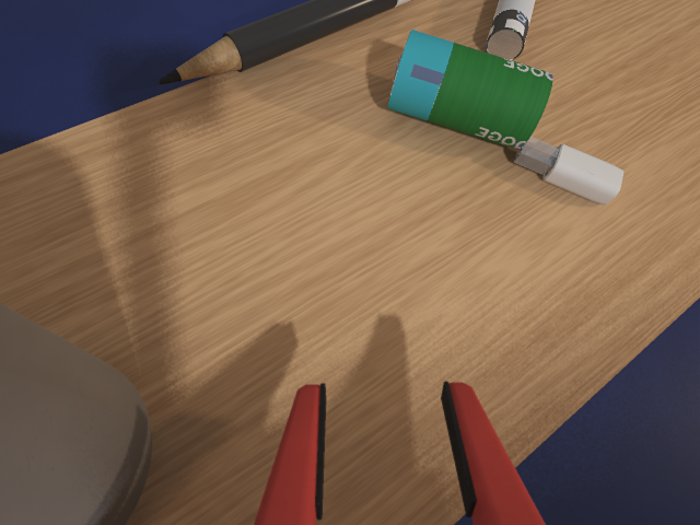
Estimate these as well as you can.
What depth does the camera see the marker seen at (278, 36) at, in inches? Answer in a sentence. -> The marker seen at (278, 36) sits 7.7 inches from the camera.
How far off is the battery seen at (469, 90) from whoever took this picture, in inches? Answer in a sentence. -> The camera is separated from the battery seen at (469, 90) by 6.9 inches.
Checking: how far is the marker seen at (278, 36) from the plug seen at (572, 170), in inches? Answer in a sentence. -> The plug seen at (572, 170) lies at a distance from the marker seen at (278, 36) of about 5.5 inches.
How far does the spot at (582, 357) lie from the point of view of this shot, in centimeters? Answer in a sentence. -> The z-distance from the camera to the spot at (582, 357) is 16.3 centimeters.
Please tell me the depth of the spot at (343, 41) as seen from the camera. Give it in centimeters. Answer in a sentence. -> Relative to the camera, the spot at (343, 41) sits at a depth of 22.0 centimeters.
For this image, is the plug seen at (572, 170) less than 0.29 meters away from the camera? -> yes
